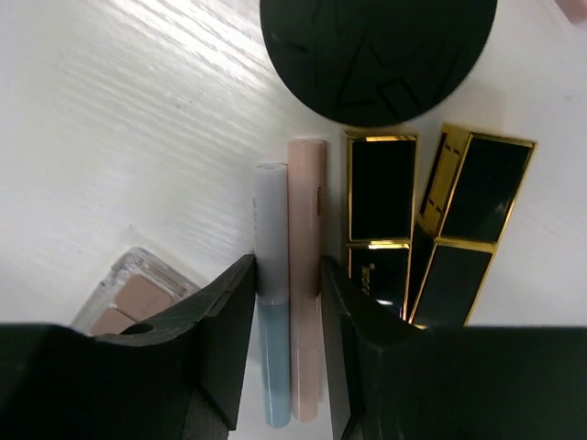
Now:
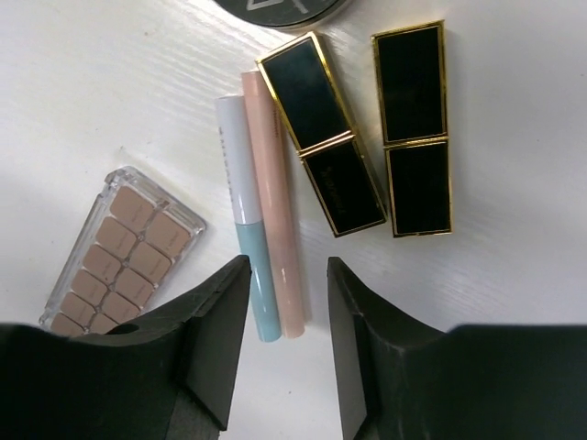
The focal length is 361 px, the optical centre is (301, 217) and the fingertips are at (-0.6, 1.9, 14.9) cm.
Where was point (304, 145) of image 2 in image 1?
[356, 236]
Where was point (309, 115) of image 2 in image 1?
[374, 209]
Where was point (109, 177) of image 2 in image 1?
[118, 263]
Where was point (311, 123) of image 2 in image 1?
[373, 217]
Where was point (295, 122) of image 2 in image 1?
[356, 215]
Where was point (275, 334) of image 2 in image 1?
[285, 415]
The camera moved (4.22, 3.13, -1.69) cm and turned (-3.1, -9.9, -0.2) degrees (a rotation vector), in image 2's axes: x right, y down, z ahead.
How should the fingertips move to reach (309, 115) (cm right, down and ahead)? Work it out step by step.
Match in image 1: (374, 209)
Lens distortion: small
Without the rotation = (374, 209) rotated by (3.1, 9.9, 0.2) degrees = (442, 189)
Shift in x = 442 - 309 = 133 px
Pixels from centre = 442 - 301 = 141 px
Depth = (focal length · move right - pixels from centre · move ahead) / shift = (361 · 4.22 - 141 · (-1.69)) / 133 = (1523.42 - (-238.29)) / 133 = 1761.71 / 133 = 13.2 cm
Right of the camera = (x - centre x) · depth / focal length = (309 - 301) · 13.2 / 361 = 0.3 cm
Down from the camera = (y - centre y) · depth / focal length = (115 - 217) · 13.2 / 361 = -3.7 cm
From the fingertips = (right, down, depth) - fingertips = (0.3, -3.7, 13.2) - (-0.6, 1.9, 14.9) = (0.9, -5.6, -1.7) cm
Between the fingers? no
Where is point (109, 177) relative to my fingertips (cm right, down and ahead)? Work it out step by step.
Match in image 1: (118, 263)
Lens distortion: small
Without the rotation = (118, 263) rotated by (3.1, 9.9, 0.2) degrees = (191, 240)
Shift in x = 191 - 109 = 82 px
Pixels from centre = 191 - 301 = -110 px
Depth = (focal length · move right - pixels from centre · move ahead) / shift = (361 · 4.22 - (-110) · (-1.69)) / 82 = (1523.42 - 185.9) / 82 = 1337.52 / 82 = 16.3 cm
Right of the camera = (x - centre x) · depth / focal length = (109 - 301) · 16.3 / 361 = -8.7 cm
Down from the camera = (y - centre y) · depth / focal length = (177 - 217) · 16.3 / 361 = -1.8 cm
From the fingertips = (right, down, depth) - fingertips = (-8.7, -1.8, 16.3) - (-0.6, 1.9, 14.9) = (-8.1, -3.7, 1.4) cm
Between the fingers? no
